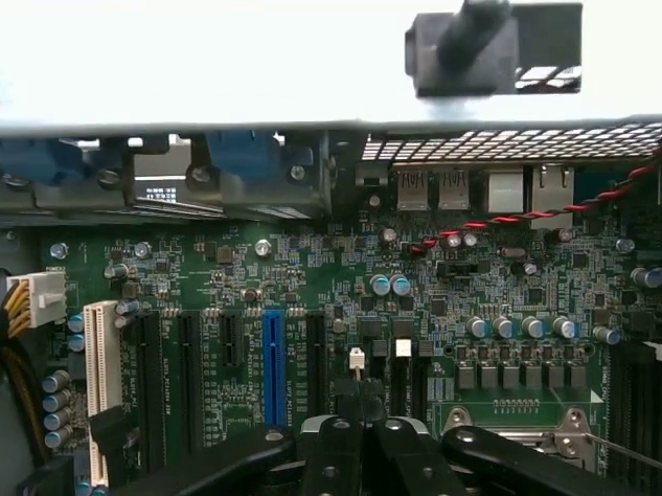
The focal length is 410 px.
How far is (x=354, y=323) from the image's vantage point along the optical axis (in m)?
0.197

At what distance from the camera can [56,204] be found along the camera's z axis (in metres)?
0.089

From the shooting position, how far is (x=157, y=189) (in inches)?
3.63

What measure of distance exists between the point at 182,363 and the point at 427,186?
0.138 m

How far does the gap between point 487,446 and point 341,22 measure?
0.290 ft

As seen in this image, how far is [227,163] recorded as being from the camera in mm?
77

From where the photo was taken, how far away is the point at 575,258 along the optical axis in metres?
0.193

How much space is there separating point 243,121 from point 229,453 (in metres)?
0.070

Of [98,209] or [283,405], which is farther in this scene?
[283,405]

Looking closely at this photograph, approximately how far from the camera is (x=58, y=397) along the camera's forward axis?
196mm

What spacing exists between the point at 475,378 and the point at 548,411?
3.9 centimetres

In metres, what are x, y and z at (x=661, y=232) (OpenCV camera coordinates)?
(0.156, -0.007, 0.192)

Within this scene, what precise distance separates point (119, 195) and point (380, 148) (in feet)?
0.263

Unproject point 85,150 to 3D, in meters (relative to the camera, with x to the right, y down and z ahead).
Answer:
(-0.051, -0.020, 0.084)

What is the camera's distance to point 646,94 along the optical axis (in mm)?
45

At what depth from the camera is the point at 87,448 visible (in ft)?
0.656

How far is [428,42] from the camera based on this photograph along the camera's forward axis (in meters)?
0.045

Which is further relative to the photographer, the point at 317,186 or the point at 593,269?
the point at 593,269

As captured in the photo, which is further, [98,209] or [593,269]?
[593,269]

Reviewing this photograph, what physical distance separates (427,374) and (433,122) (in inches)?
6.49

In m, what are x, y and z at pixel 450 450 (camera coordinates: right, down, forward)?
(0.027, 0.045, 0.091)
